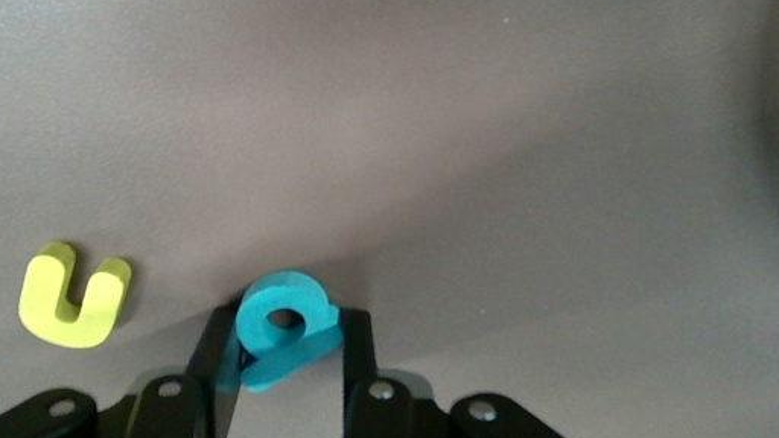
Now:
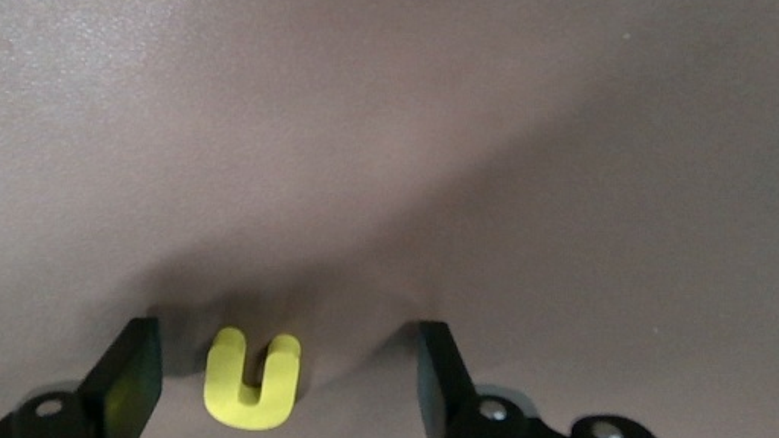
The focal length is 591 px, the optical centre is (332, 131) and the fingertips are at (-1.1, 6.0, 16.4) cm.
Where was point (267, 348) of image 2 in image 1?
[96, 268]
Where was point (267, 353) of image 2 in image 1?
[93, 272]
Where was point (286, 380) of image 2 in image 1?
[108, 302]
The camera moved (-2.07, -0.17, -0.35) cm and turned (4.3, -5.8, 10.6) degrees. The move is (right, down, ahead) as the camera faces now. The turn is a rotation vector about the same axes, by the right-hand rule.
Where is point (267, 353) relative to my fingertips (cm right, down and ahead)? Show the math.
Same point in image 1: (93, 272)
Lens distortion: small
With the camera's turn undone = (93, 272) rotated by (-4.3, 5.8, -10.6) degrees = (188, 350)
Disparity in x = 188 - 267 = -79 px
Pixels from centre = 188 - 332 = -144 px
Depth = (focal length * move right - pixels from centre * move ahead) / disparity = (591 * (-2.07) - (-144) * (-0.35)) / (-79) = (-1223.37 - 50.4) / (-79) = -1273.77 / (-79) = 16.1 cm
Right of the camera = (x - centre x) * depth / focal length = (267 - 332) * 16.1 / 591 = -1.8 cm
Down from the camera = (y - centre y) * depth / focal length = (353 - 131) * 16.1 / 591 = 6.0 cm
Offset = (right, down, depth) - fingertips = (-1.8, 6.0, 16.1) - (-1.1, 6.0, 16.4) = (-0.7, 0.0, -0.3) cm
Between the fingers? yes
